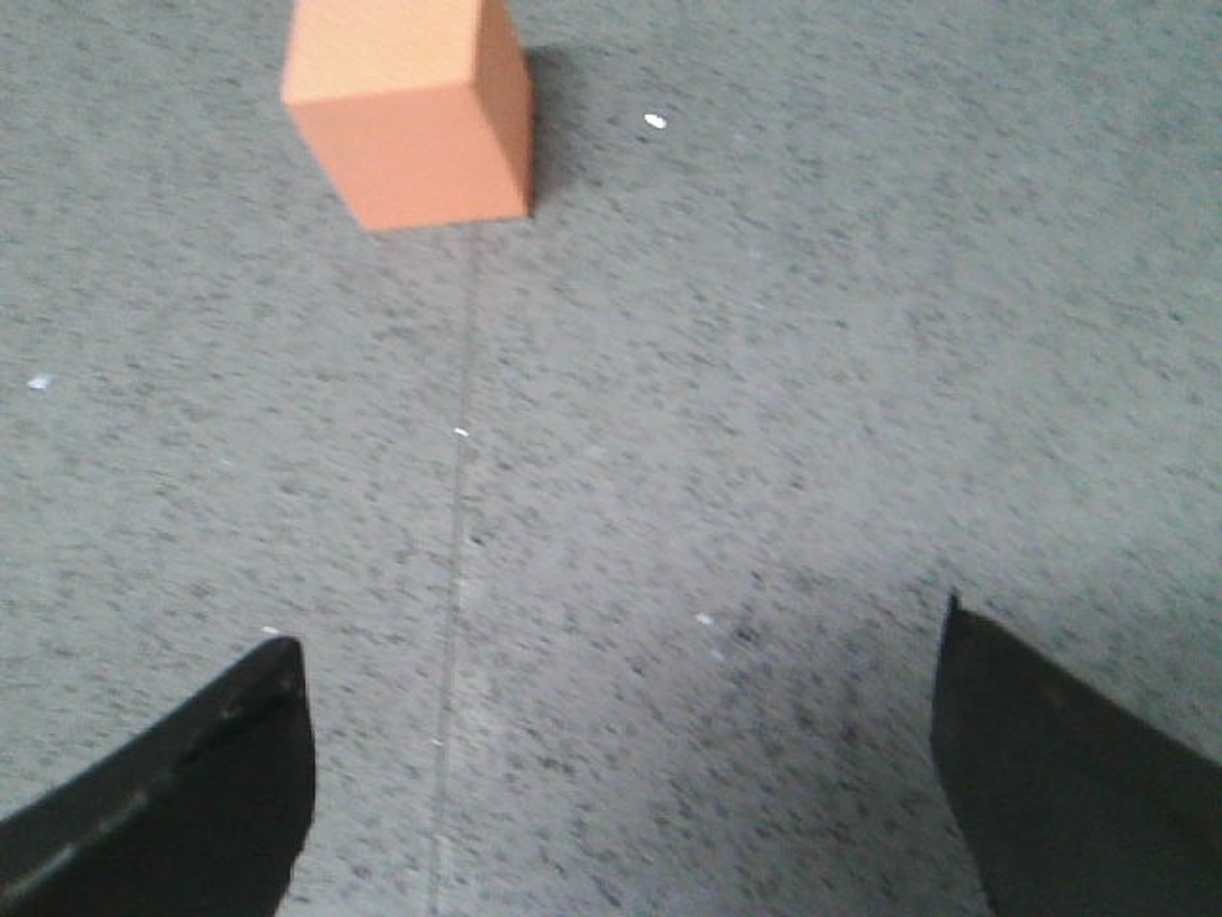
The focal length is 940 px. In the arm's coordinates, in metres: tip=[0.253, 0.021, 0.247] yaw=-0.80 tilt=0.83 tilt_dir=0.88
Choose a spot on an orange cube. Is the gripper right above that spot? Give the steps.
Orange cube: pixel (405, 90)
Going straight down, the gripper lands at: (702, 808)
Error right in the picture ≈ -0.070 m
Error up in the picture ≈ 0.192 m
Picture right, in the arm's axes = (cos(yaw), sin(yaw)) = (cos(-0.80), sin(-0.80)) = (0.697, -0.717)
Picture up, in the arm's axes = (-sin(yaw), cos(yaw)) = (0.717, 0.697)
Move = error right * picture right + error up * picture up = -0.070 * (0.697, -0.717) + 0.192 * (0.717, 0.697) = (0.089, 0.184) m
Goal = tip + move = (0.253, 0.021) + (0.089, 0.184) = (0.342, 0.205) m
Distance to move = sqrt(0.089^2 + 0.184^2) = 0.204 m
Lined up (within 0.02 m)? 0.204 >= 0.02, so no
